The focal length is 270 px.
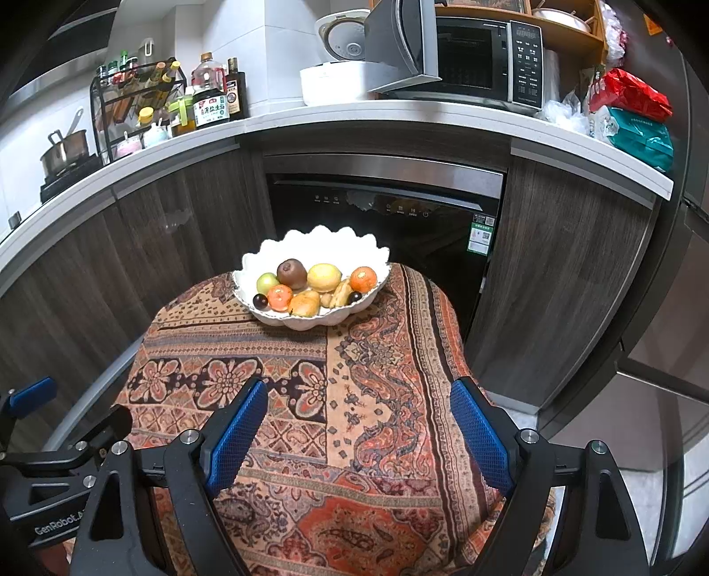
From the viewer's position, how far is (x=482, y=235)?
49.3 centimetres

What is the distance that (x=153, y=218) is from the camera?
1.511 feet

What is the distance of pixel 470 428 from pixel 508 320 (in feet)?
1.901

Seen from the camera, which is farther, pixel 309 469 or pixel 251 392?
pixel 309 469

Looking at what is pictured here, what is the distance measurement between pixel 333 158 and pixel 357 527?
65.1 cm

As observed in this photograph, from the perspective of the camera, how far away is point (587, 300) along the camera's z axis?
0.434 m

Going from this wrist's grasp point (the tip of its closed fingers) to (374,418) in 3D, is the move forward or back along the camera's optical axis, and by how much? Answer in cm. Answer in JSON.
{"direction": "forward", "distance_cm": 18.9}

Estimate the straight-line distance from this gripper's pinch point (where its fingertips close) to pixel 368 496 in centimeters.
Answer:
20.5

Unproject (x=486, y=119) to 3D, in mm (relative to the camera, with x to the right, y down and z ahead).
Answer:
(210, -302, 333)

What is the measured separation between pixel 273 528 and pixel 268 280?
39.7cm

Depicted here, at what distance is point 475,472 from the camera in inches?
9.89

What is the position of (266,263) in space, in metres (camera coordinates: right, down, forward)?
(-0.187, -0.085, 0.534)

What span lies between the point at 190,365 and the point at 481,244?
589mm

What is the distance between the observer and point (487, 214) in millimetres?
462

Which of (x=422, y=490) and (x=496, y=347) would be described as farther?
(x=496, y=347)

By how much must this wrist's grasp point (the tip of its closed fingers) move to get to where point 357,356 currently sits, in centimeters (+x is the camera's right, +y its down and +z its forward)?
(-0.1, 4.0, 27.2)

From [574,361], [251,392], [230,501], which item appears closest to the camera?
[251,392]

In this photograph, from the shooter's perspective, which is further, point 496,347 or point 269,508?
point 496,347

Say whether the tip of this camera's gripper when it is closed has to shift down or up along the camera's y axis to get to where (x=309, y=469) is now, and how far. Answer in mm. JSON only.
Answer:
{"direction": "down", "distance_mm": 152}

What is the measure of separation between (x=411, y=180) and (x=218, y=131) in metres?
0.477

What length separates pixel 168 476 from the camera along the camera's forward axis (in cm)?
5.1

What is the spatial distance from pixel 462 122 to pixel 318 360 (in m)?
0.452

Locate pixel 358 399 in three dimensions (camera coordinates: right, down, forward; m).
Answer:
(0.001, 0.124, 0.345)

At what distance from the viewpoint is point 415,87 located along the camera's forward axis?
0.548 metres

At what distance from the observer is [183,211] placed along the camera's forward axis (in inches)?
20.77

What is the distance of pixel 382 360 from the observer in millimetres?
393

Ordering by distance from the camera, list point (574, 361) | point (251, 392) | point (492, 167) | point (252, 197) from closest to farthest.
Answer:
point (251, 392), point (492, 167), point (574, 361), point (252, 197)
